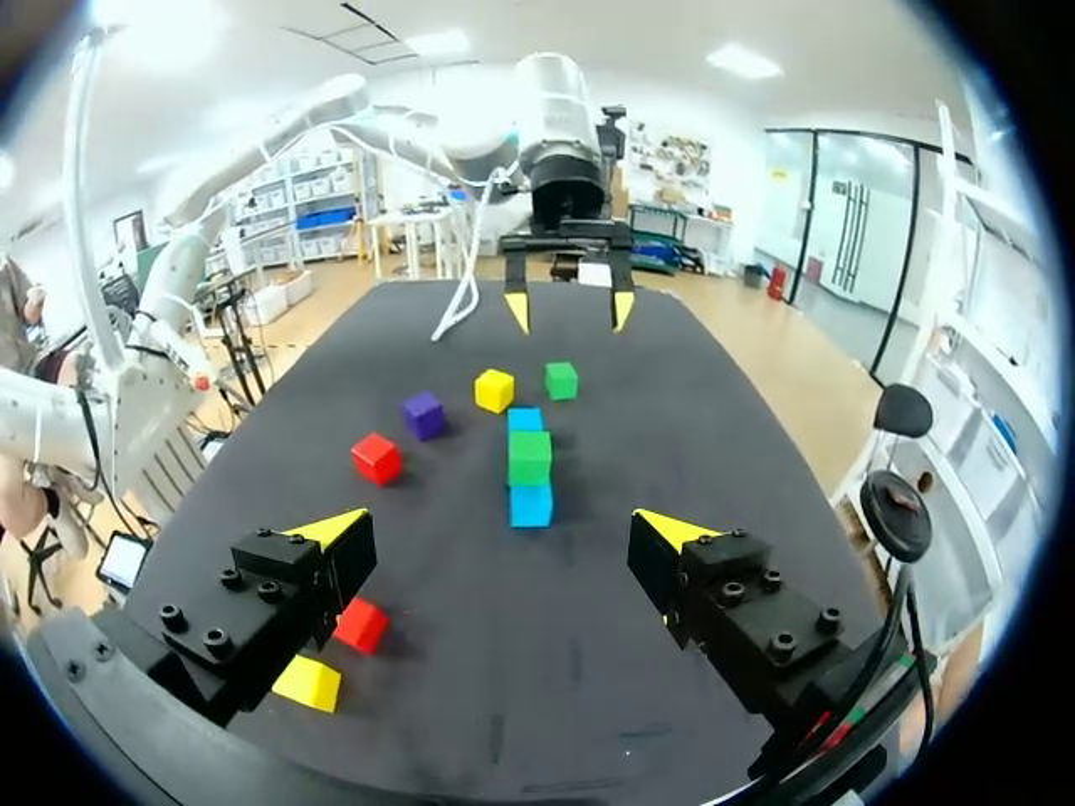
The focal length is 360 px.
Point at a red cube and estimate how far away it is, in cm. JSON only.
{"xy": [375, 454], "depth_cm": 28.0}
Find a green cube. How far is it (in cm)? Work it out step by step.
Location: (528, 445)
Opposite edges: (530, 432), (530, 484)
Apparent span = 484 - 432 = 52 px
Real span ≈ 3.8 cm
Depth = focal length × real span / apparent span = 360 × 3.8 / 52 = 26.3 cm
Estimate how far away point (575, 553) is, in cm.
24.1
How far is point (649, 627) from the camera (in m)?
0.19
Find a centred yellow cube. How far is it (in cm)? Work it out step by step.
Location: (494, 387)
Opposite edges: (494, 370), (494, 412)
Apparent span = 412 - 370 = 42 px
Real span ≈ 4.5 cm
Depth = focal length × real span / apparent span = 360 × 4.5 / 42 = 38.6 cm
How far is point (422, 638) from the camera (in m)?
0.18
